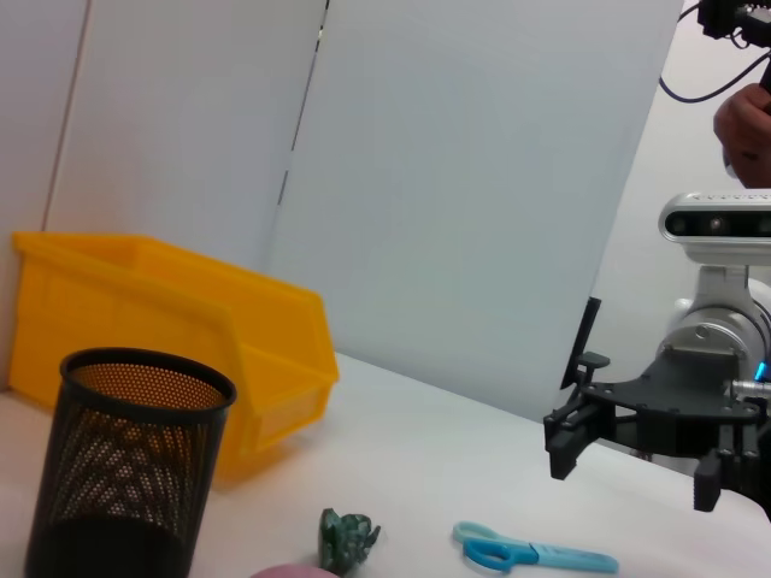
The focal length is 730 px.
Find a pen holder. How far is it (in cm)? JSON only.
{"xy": [127, 463], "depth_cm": 32.6}
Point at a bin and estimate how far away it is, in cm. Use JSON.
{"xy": [182, 326], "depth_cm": 48.6}
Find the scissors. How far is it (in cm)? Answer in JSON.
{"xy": [530, 555], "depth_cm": 49.9}
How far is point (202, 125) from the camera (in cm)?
71.8
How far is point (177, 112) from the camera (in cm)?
67.1
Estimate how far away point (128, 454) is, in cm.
32.5
